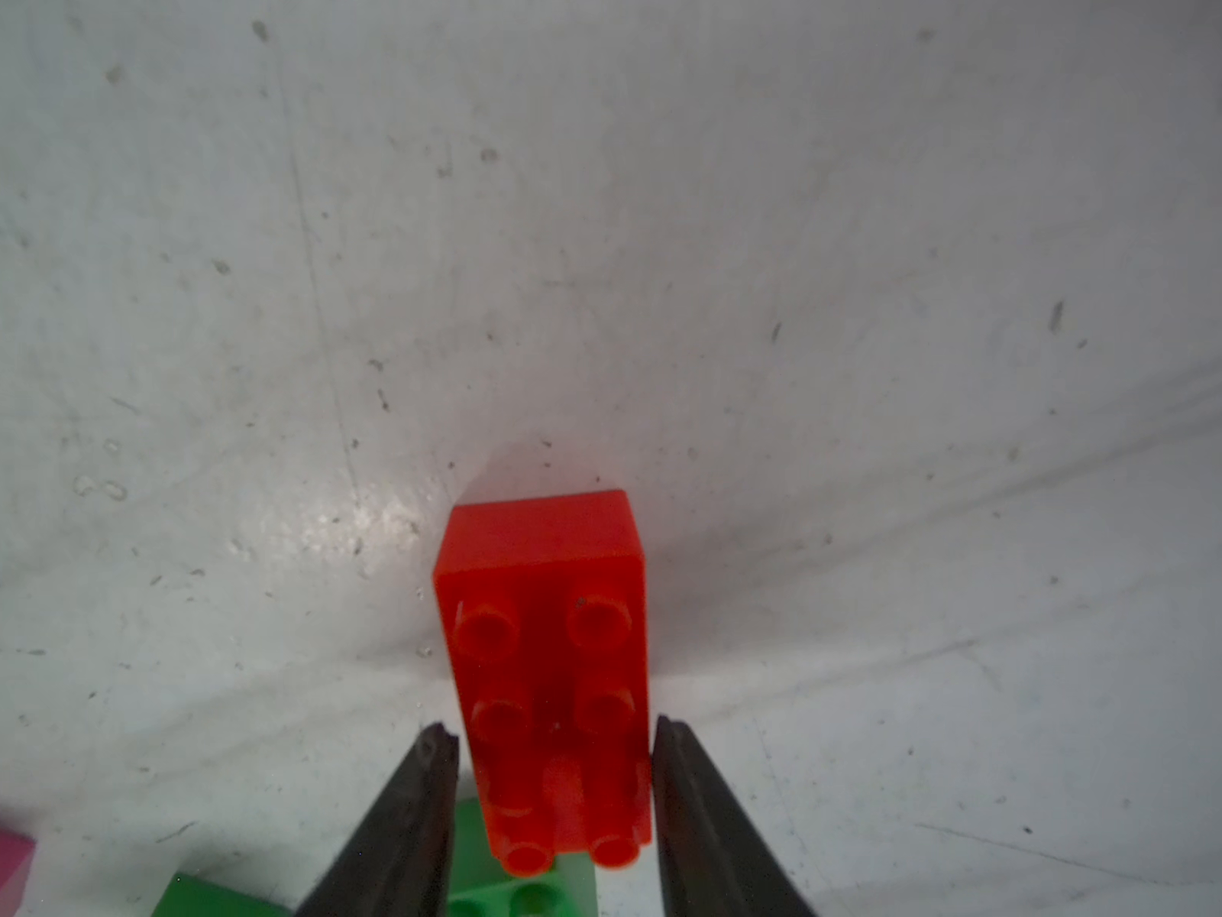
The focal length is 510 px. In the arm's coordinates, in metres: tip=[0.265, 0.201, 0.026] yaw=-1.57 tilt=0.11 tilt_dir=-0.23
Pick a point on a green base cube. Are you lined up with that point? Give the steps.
Green base cube: pixel (573, 886)
Spot straight below the gripper: (562, 751)
Gap right in the picture ≈ 0.003 m
Gap up in the picture ≈ -0.038 m
Picture right, in the arm's axes = (cos(yaw), sin(yaw)) = (cos(-1.57), sin(-1.57)) = (0.001, -1.000)
Picture up, in the arm's axes = (-sin(yaw), cos(yaw)) = (1.000, 0.001)
Move = gap right × picture right + gap up × picture up = 0.003 × (0.001, -1.000) + (-0.038) × (1.000, 0.001) = (-0.038, -0.003) m
New position = tip + move = (0.265, 0.201) + (-0.038, -0.003) = (0.227, 0.198) m
Length of the move = √((-0.038)² + (-0.003)²) = 0.038 m
Lined up (within 0.02 m)? 0.038 ≥ 0.02, so no
